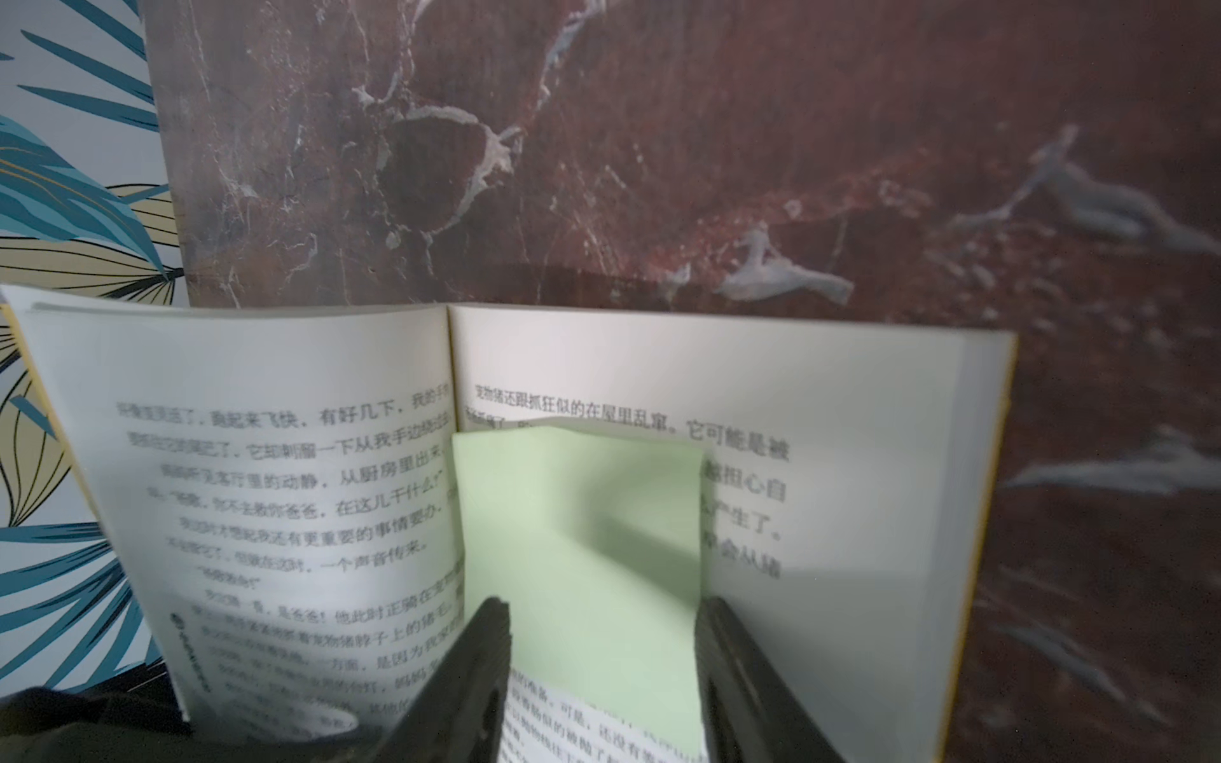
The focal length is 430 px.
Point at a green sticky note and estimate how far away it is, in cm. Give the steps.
Pixel: (579, 507)
Edges: (577, 432), (577, 696)
Span in the image = 696 - 432 = 264 px
Actual span ≈ 7.4 cm
Distance from the camera = focal length × actual span / span in the image = 430 × 7.4 / 264 = 12.1 cm
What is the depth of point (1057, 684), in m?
0.070
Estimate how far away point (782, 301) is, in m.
0.087
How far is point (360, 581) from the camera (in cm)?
11.8
